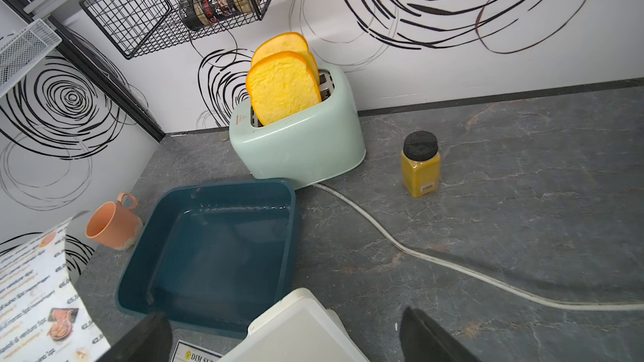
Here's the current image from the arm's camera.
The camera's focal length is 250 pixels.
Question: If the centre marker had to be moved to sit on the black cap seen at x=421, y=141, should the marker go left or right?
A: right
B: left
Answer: A

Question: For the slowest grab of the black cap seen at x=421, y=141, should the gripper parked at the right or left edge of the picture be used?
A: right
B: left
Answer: B

